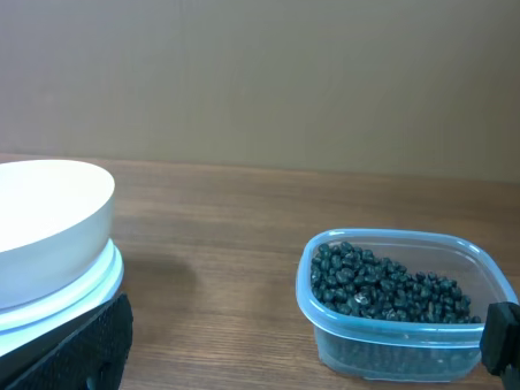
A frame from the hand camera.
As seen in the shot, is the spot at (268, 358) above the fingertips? No.
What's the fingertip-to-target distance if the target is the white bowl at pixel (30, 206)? 0.392 metres away.
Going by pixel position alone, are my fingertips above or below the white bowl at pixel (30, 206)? In the photo, the fingertips are below the white bowl at pixel (30, 206).
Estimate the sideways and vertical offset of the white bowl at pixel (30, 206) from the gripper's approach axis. Shift 0.284 metres to the left and 0.103 metres down.
